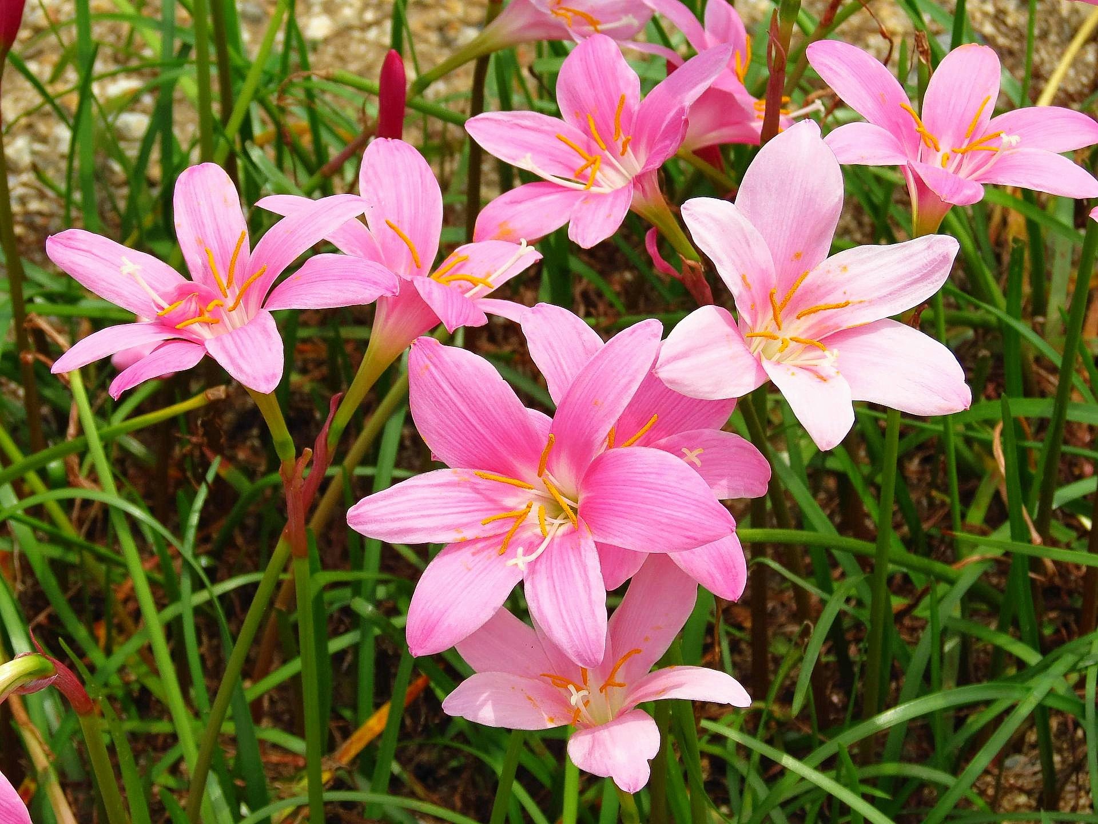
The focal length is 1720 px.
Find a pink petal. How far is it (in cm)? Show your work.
Position in the image: (437, 508)
Edges: (347, 518), (529, 498)
Apparent size = √((529 − 347)² + (518 − 498)²) = 183 px
Actual size ≈ 3.4 cm
Depth = focal length × actual size ÷ apparent size = 1720 × 3.4 ÷ 183 = 32.0 cm
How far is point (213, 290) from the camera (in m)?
0.346
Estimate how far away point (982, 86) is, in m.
0.372
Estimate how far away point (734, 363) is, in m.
0.310
